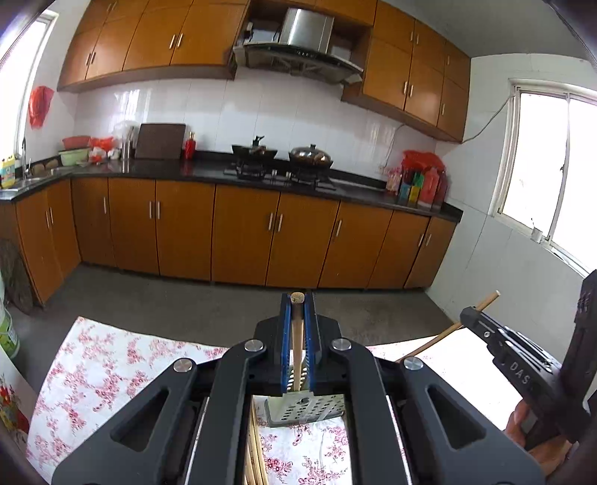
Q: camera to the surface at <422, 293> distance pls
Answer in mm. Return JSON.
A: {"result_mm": 2000}
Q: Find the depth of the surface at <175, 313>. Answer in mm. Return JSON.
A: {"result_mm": 1205}
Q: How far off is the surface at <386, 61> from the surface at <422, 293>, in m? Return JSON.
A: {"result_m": 2.074}
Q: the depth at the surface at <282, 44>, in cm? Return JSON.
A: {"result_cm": 100.7}
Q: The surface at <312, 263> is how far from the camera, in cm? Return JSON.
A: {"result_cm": 157.6}
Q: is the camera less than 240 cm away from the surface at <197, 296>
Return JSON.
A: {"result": true}
